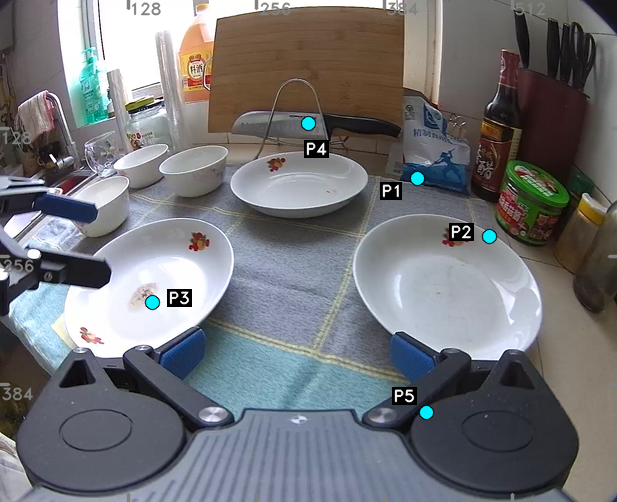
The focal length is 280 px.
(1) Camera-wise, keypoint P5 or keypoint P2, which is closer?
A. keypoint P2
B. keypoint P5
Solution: B
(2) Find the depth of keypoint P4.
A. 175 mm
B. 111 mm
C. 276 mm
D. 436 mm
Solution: D
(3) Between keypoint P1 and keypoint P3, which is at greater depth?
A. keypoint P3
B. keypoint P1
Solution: B
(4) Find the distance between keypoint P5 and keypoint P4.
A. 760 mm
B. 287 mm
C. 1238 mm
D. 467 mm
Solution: D
